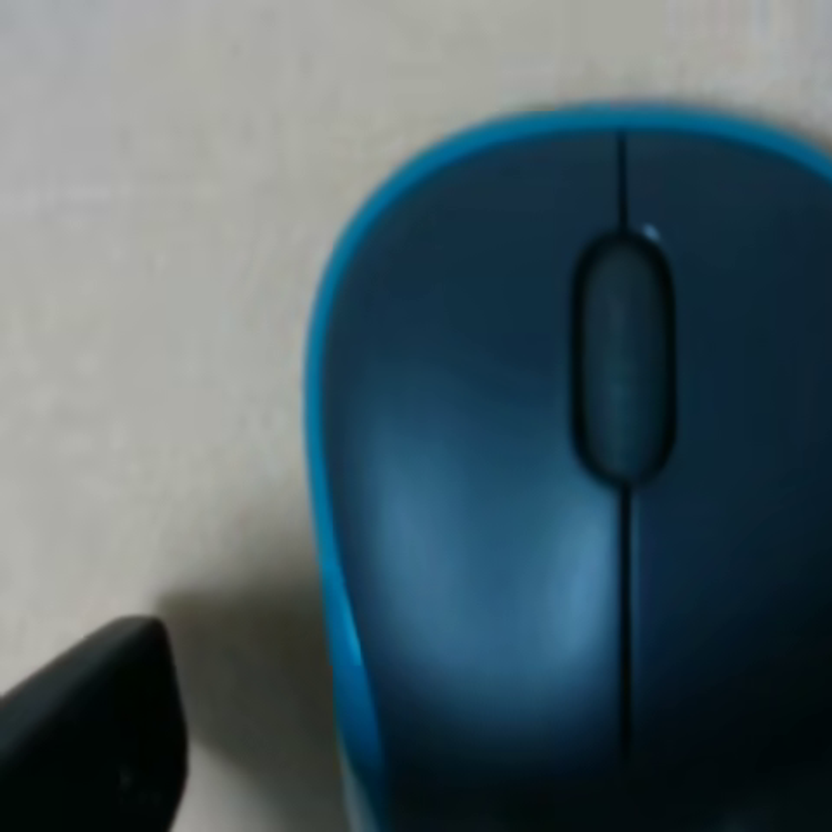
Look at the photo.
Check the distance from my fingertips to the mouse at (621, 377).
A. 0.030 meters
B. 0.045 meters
B. 0.045 meters
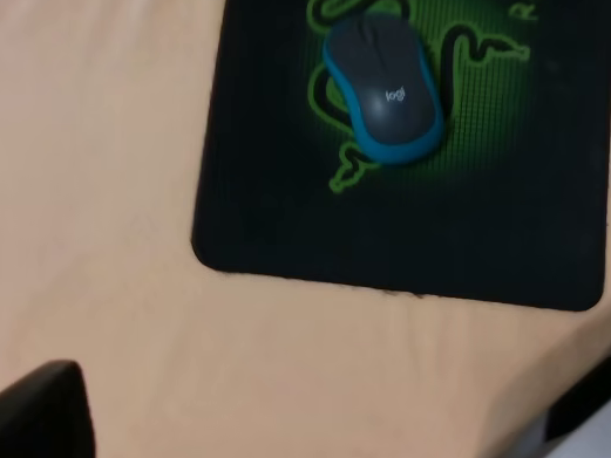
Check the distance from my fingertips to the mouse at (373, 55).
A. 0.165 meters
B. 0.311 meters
B. 0.311 meters
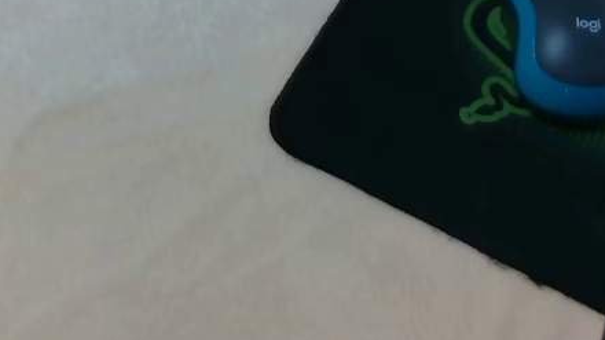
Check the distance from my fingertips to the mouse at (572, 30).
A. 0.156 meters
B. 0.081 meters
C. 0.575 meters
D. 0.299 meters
D. 0.299 meters
